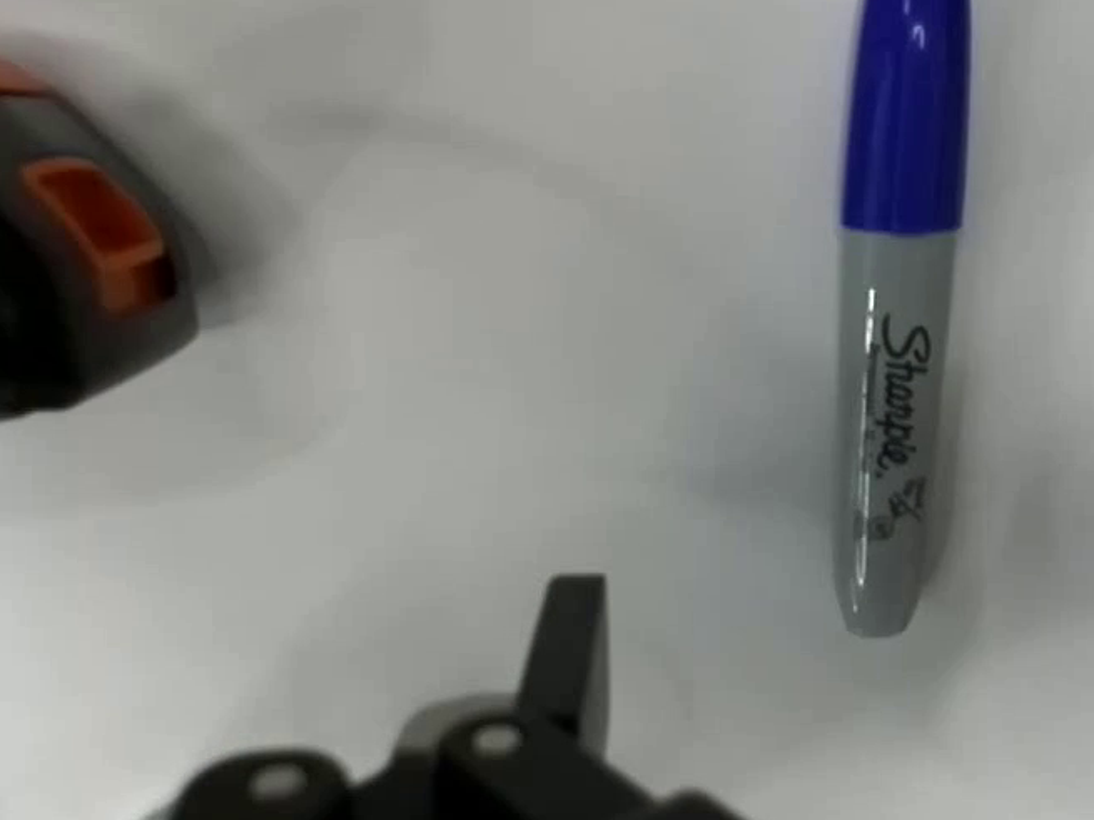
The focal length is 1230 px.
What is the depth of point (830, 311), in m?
0.236
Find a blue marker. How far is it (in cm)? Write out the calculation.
Position in the image: (902, 286)
Edge pixels: (840, 281), (953, 288)
Size in the image = sqrt((953 - 840)^2 + (288 - 281)^2) = 113 px
Physical size: about 2.0 cm
Distance from the camera = focal length * physical size / size in the image = 1230 * 2.0 / 113 = 21.8 cm
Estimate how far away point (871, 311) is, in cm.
22.3
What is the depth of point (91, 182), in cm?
18.9
